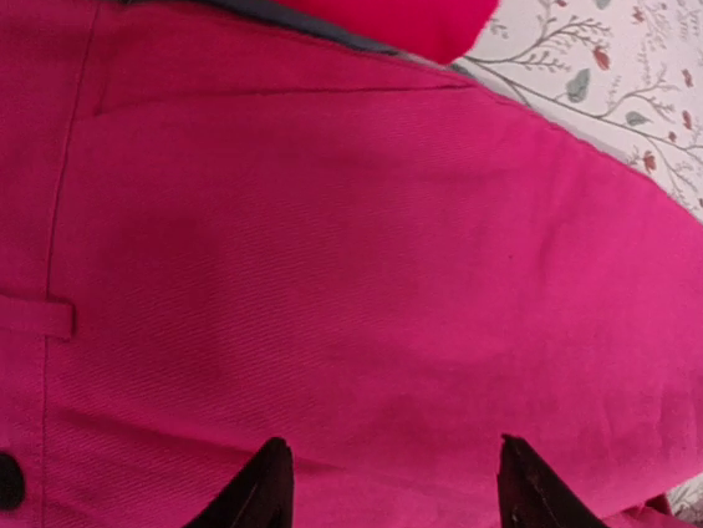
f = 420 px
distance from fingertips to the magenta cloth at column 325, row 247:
0.08m.
